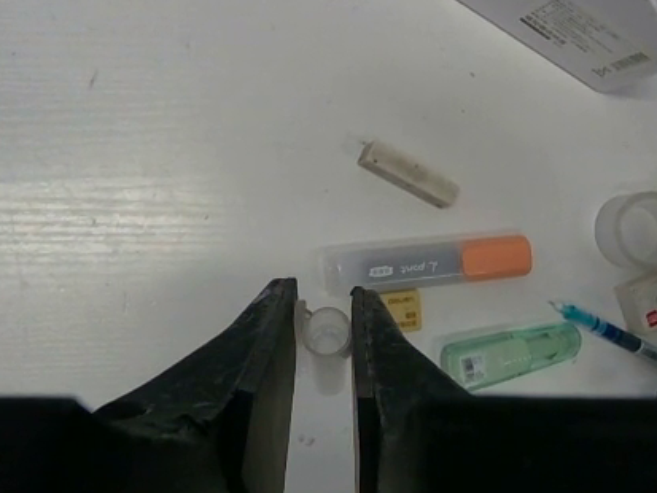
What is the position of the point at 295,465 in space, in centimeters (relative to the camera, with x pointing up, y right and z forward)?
(-11.3, -1.7, 32.7)

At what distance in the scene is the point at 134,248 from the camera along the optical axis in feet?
1.023

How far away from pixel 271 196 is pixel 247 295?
53 mm

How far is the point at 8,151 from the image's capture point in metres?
0.300

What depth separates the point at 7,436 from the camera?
0.034m

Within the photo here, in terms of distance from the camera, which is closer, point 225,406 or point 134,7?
point 225,406

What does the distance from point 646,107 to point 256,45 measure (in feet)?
0.802

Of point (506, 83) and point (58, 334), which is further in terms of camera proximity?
point (506, 83)

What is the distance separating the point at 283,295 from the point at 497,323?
246mm

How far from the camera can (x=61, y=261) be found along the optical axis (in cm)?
30.4

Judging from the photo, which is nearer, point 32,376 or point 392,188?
point 32,376

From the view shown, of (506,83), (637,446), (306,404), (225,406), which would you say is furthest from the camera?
(506,83)

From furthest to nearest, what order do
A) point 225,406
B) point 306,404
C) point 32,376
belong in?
point 306,404
point 32,376
point 225,406

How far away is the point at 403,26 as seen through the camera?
1.138 ft

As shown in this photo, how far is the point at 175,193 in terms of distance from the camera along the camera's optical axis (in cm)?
31.7

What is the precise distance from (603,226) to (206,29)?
0.832ft

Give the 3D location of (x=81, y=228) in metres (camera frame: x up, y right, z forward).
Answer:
(0.009, -0.120, 0.307)

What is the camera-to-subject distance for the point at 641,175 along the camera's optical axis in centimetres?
37.9

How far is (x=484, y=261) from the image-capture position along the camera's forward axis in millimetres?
336

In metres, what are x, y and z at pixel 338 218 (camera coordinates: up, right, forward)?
(0.015, 0.005, 0.335)

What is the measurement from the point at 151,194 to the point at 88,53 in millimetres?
77

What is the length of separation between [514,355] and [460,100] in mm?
146

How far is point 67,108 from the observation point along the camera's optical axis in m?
0.307
